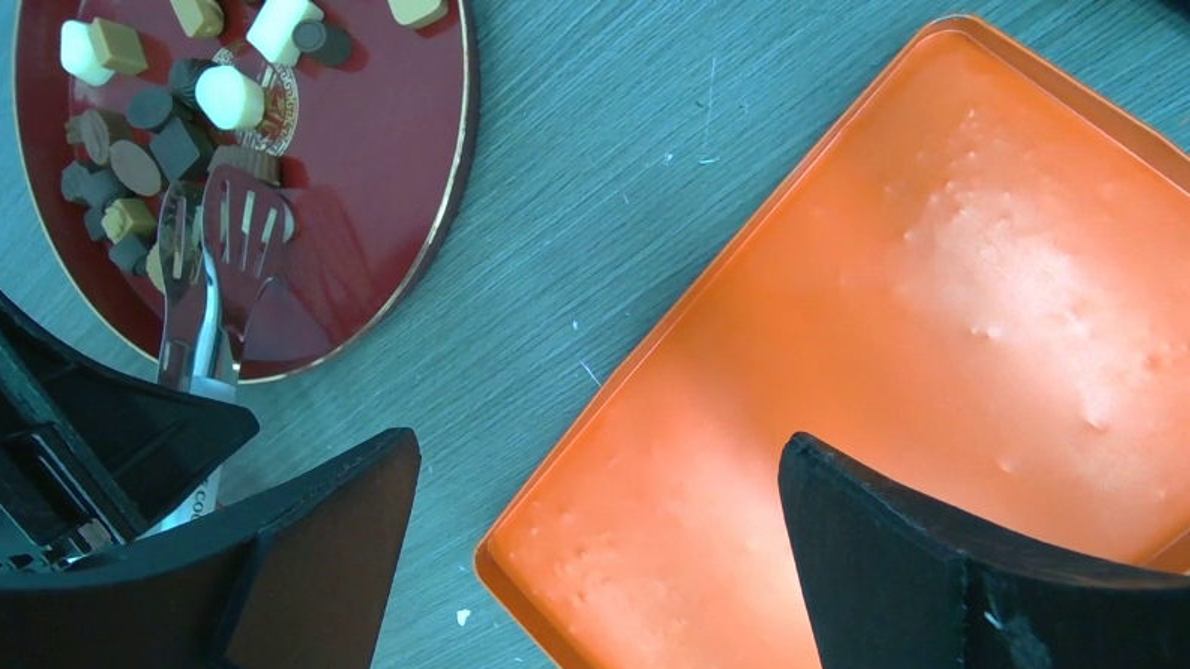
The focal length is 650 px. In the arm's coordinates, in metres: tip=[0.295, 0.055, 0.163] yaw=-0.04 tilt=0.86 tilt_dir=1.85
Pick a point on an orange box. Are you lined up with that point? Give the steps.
Orange box: pixel (970, 306)
Spot straight below the gripper: (712, 385)
Offset right in the picture ≈ 0.103 m
Offset up in the picture ≈ 0.034 m
Picture right, in the arm's axes = (cos(yaw), sin(yaw)) = (cos(-0.04), sin(-0.04)) = (0.999, -0.040)
Picture up, in the arm's axes = (-sin(yaw), cos(yaw)) = (0.040, 0.999)
Move = offset right * picture right + offset up * picture up = 0.103 * (0.999, -0.040) + 0.034 * (0.040, 0.999) = (0.104, 0.030) m
Target = tip + move = (0.295, 0.055) + (0.104, 0.030) = (0.399, 0.085) m
Length of the move = sqrt(0.104^2 + 0.030^2) = 0.108 m
Lined up (within 0.02 m)? 0.108 >= 0.02, so no
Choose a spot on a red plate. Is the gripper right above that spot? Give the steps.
Red plate: pixel (368, 126)
Spot straight below the gripper: (712, 385)
Offset right in the picture ≈ -0.174 m
Offset up in the picture ≈ 0.128 m
Picture right, in the arm's axes = (cos(yaw), sin(yaw)) = (cos(-0.04), sin(-0.04)) = (0.999, -0.040)
Picture up, in the arm's axes = (-sin(yaw), cos(yaw)) = (0.040, 0.999)
Move = offset right * picture right + offset up * picture up = -0.174 * (0.999, -0.040) + 0.128 * (0.040, 0.999) = (-0.169, 0.135) m
Target = tip + move = (0.295, 0.055) + (-0.169, 0.135) = (0.126, 0.190) m
Length of the move = sqrt((-0.169)^2 + 0.135^2) = 0.216 m
Lined up (within 0.02 m)? 0.216 >= 0.02, so no
